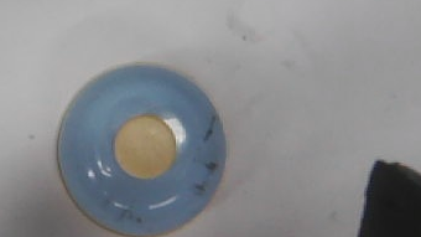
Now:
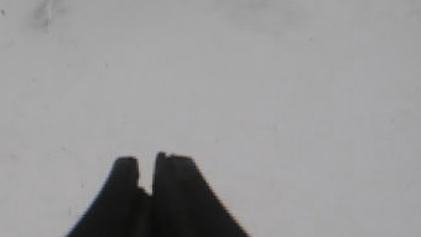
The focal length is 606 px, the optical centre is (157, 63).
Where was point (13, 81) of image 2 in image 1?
out of view
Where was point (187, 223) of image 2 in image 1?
on the gripper
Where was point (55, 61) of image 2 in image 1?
out of view
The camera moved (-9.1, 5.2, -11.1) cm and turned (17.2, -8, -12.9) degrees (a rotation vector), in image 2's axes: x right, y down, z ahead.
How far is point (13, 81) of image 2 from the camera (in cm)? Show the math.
In image 1: out of view, so can't triangulate
Depth by eye ≈ 34.3 cm
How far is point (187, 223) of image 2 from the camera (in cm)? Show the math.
In image 1: it moves with the camera, so can't triangulate
Depth by eye ≈ 9.1 cm
